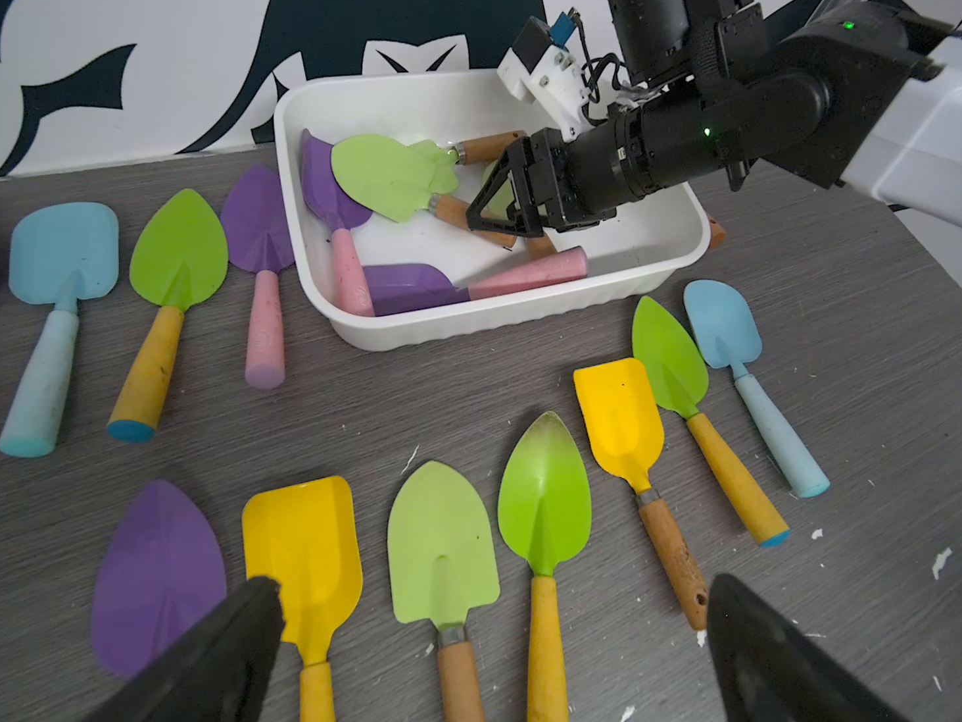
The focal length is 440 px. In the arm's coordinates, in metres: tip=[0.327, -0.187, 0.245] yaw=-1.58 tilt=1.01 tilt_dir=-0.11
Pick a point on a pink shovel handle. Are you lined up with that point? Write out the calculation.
Pink shovel handle: at (267, 359)
Spot straight below the gripper: (430, 622)
Offset right in the picture ≈ -0.128 m
Offset up in the picture ≈ 0.152 m
Picture right, in the arm's axes = (cos(yaw), sin(yaw)) = (cos(-1.58), sin(-1.58)) = (-0.009, -1.000)
Picture up, in the arm's axes = (-sin(yaw), cos(yaw)) = (1.000, -0.009)
Move = offset right · picture right + offset up · picture up = -0.128 · (-0.009, -1.000) + 0.152 · (1.000, -0.009) = (0.153, 0.127) m
Target = tip + move = (0.327, -0.187) + (0.153, 0.127) = (0.480, -0.060) m
Length of the move = √(0.153² + 0.127²) = 0.199 m
Lined up (within 0.02 m)? 0.199 ≥ 0.02, so no
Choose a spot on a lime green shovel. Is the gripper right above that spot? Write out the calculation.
Lime green shovel: at (543, 499)
Spot straight below the gripper: (430, 622)
Offset right in the picture ≈ 0.080 m
Offset up in the picture ≈ 0.076 m
Picture right, in the arm's axes = (cos(yaw), sin(yaw)) = (cos(-1.58), sin(-1.58)) = (-0.009, -1.000)
Picture up, in the arm's axes = (-sin(yaw), cos(yaw)) = (1.000, -0.009)
Move = offset right · picture right + offset up · picture up = 0.080 · (-0.009, -1.000) + 0.076 · (1.000, -0.009) = (0.075, -0.081) m
Target = tip + move = (0.327, -0.187) + (0.075, -0.081) = (0.402, -0.268) m
Length of the move = √(0.075² + (-0.081)²) = 0.110 m
Lined up (within 0.02 m)? 0.110 ≥ 0.02, so no
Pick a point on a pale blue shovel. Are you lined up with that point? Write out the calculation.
Pale blue shovel: at (718, 312)
Spot straight below the gripper: (430, 622)
Offset right in the picture ≈ 0.270 m
Offset up in the picture ≈ 0.251 m
Picture right, in the arm's axes = (cos(yaw), sin(yaw)) = (cos(-1.58), sin(-1.58)) = (-0.009, -1.000)
Picture up, in the arm's axes = (-sin(yaw), cos(yaw)) = (1.000, -0.009)
Move = offset right · picture right + offset up · picture up = 0.270 · (-0.009, -1.000) + 0.251 · (1.000, -0.009) = (0.249, -0.272) m
Target = tip + move = (0.327, -0.187) + (0.249, -0.272) = (0.576, -0.459) m
Length of the move = √(0.249² + (-0.272)²) = 0.369 m
Lined up (within 0.02 m)? 0.369 ≥ 0.02, so no
